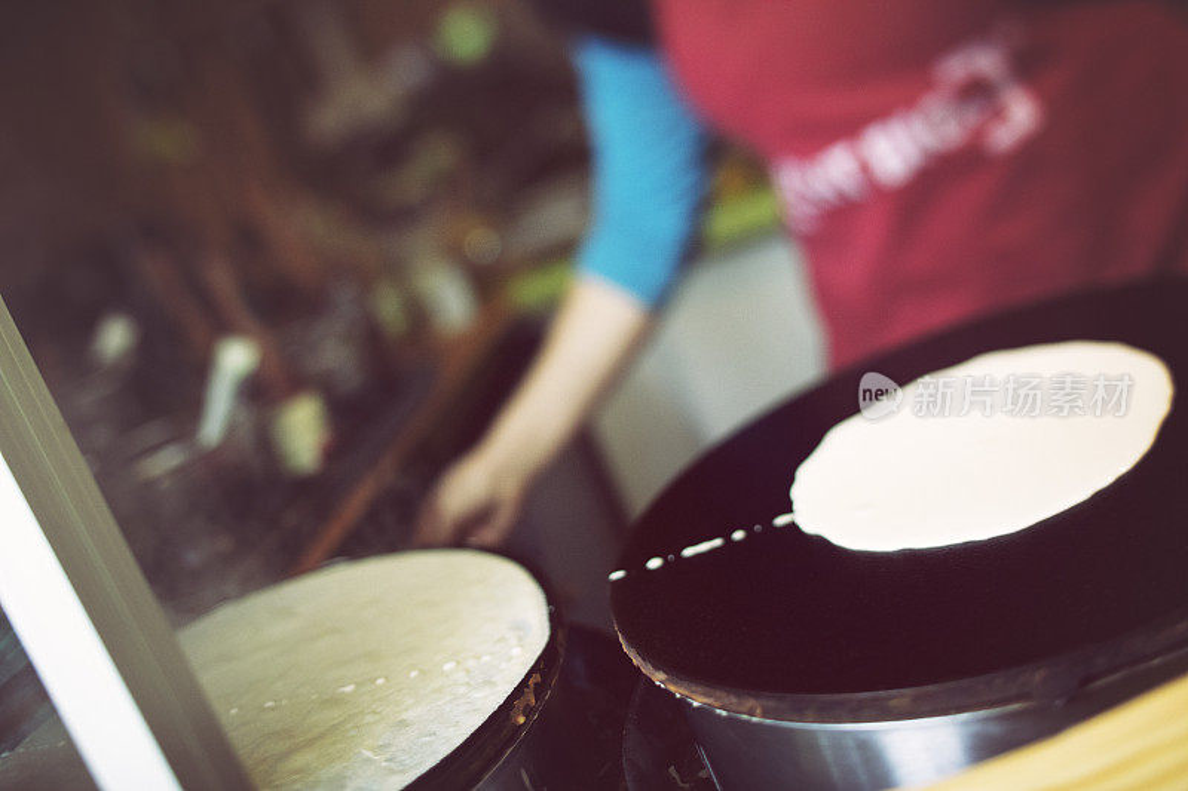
Input: What's your best estimate of how long the pale crepe batter at x=979, y=454 is? Answer in inches.
Output: Approximately 10.4 in.
Input: Along the viewing direction, how far away is the pale crepe batter at x=979, y=454? Answer in inches.
Output: 34.2 in from the camera.
